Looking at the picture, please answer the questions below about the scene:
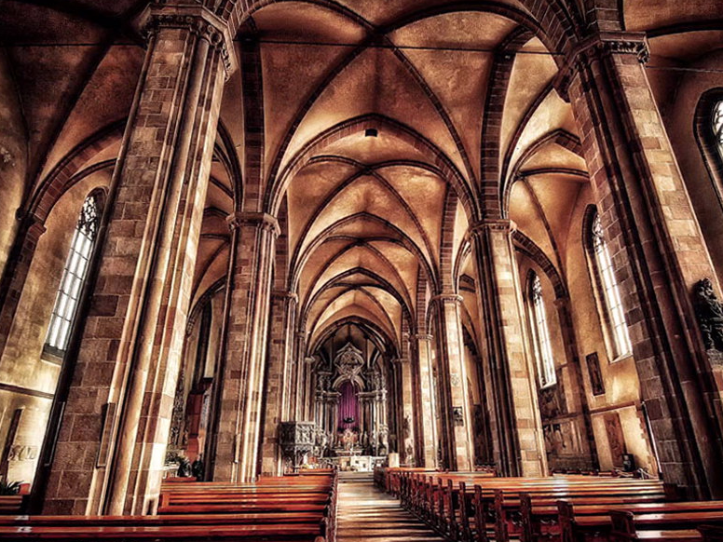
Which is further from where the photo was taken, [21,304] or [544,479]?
[21,304]

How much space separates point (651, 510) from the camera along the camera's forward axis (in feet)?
10.8

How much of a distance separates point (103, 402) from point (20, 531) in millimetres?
1994

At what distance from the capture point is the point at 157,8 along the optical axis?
20.1ft

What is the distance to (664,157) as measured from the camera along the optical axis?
19.2 feet

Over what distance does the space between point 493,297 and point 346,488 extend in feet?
38.1

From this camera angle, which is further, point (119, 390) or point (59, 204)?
point (59, 204)

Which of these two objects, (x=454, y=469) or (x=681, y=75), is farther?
(x=454, y=469)

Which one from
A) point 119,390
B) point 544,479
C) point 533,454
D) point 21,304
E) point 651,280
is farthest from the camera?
point 21,304

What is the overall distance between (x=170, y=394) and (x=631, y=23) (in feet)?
37.4

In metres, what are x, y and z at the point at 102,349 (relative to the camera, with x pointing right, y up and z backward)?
(-2.64, -0.81, -4.43)

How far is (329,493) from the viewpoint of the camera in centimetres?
515

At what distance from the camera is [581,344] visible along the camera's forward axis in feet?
53.5

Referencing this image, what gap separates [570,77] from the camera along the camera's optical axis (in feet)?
23.3

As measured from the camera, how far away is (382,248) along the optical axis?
22156 mm

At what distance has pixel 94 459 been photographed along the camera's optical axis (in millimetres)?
4051

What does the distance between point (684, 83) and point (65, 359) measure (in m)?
13.8

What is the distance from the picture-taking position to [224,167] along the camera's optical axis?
13.1m

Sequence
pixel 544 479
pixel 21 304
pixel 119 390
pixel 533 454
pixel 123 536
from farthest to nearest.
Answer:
1. pixel 21 304
2. pixel 533 454
3. pixel 544 479
4. pixel 119 390
5. pixel 123 536

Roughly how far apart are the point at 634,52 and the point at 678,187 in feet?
7.80

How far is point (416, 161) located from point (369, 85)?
3.43m

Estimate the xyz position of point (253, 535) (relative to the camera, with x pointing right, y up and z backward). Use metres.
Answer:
(-0.54, -1.33, -2.20)

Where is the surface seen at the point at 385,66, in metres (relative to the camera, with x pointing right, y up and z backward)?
(0.63, 5.53, -11.91)
